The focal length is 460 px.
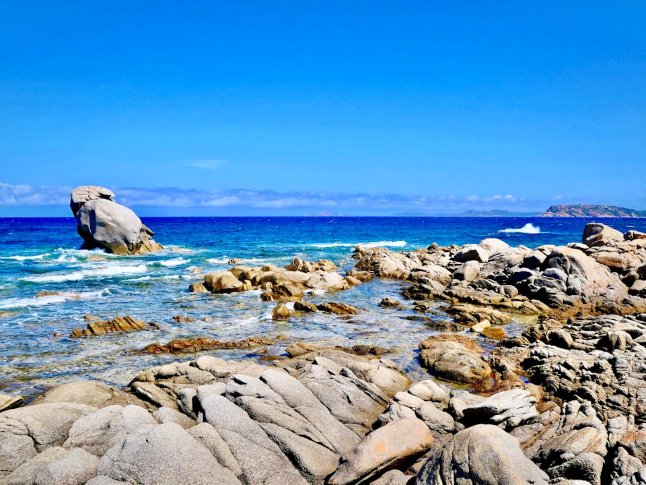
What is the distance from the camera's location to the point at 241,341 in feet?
51.1

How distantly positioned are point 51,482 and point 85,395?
3575 millimetres

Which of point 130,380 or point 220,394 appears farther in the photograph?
point 130,380

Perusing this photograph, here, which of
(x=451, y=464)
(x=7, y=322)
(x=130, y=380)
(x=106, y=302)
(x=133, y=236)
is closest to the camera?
(x=451, y=464)

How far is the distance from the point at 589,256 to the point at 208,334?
20430 millimetres

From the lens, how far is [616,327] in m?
15.0

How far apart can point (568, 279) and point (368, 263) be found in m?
14.5

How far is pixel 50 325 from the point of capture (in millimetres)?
17504

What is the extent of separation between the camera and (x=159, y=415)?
327 inches

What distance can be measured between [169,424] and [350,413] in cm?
369

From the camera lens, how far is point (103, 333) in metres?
16.4

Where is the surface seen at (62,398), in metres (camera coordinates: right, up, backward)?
(-5.32, -3.18, -9.37)

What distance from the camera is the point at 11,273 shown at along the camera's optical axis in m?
30.6

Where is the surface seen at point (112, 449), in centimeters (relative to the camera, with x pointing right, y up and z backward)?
(-311, -306, -679)

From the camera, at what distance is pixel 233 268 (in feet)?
95.7

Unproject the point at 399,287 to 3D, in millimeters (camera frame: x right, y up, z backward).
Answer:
(4577, -2689, -27774)

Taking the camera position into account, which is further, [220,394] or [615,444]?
[220,394]

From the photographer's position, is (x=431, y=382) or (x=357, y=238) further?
(x=357, y=238)

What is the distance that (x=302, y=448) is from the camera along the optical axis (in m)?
7.49

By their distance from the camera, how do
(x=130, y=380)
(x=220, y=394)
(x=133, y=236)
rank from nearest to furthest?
(x=220, y=394)
(x=130, y=380)
(x=133, y=236)

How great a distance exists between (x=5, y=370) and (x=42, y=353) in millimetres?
1507

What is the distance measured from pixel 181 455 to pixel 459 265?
29.6 metres

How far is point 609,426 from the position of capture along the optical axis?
8.05m
